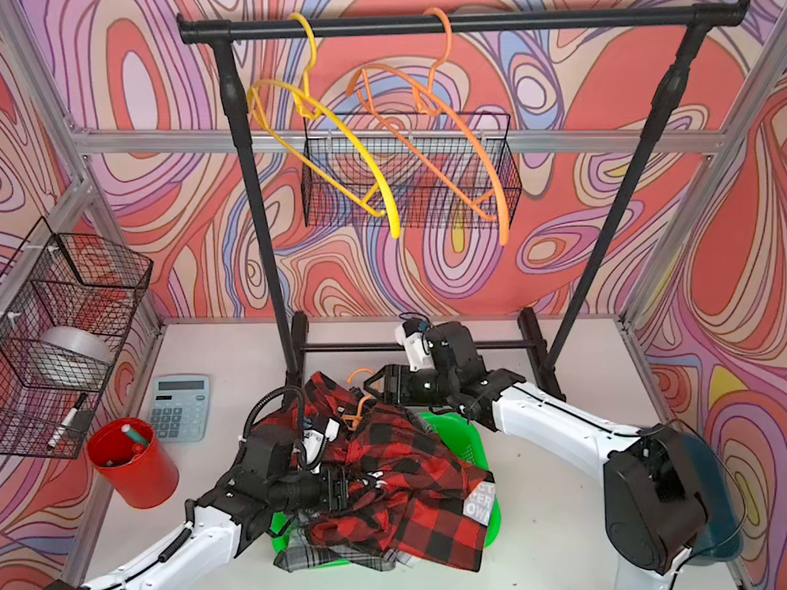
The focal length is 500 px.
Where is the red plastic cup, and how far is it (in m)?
(125, 450), 0.846 m
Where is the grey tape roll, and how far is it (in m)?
(79, 357), 0.714 m
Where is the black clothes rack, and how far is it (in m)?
(690, 21), 0.584 m
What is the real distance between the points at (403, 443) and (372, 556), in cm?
18.6
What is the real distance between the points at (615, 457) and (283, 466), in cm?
41.4
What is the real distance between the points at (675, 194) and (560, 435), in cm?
74.1
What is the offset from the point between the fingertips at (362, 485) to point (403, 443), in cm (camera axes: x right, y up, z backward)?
6.8, 6.9, -0.5
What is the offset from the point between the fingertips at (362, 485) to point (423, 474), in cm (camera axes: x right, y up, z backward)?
9.6, 2.7, 4.0
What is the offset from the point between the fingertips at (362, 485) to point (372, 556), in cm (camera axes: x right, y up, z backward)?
1.5, -8.5, 8.5
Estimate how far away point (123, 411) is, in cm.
110.9
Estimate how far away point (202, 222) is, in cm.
106.1
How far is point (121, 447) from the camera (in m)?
0.86
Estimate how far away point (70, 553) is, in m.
0.92
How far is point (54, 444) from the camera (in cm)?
70.9
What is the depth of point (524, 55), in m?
0.83
